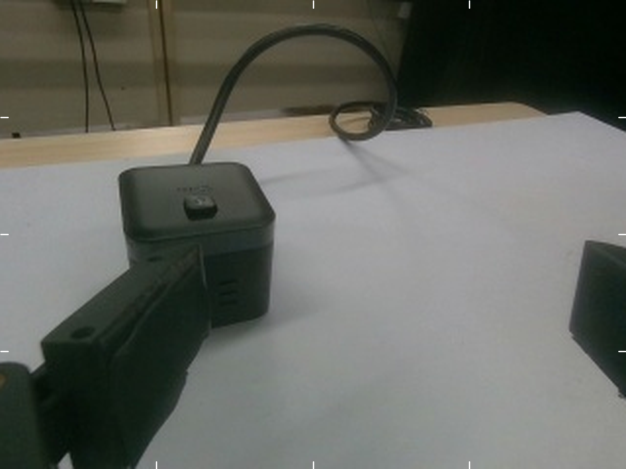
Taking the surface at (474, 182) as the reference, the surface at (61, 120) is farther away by thirty-four inches.
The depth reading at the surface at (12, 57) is forty-four inches.
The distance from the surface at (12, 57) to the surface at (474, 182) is forty-eight inches.
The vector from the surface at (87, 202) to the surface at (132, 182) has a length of four inches.
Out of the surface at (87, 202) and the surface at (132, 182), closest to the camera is the surface at (132, 182).
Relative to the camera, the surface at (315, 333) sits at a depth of eight inches.
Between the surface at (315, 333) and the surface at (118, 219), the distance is six inches.
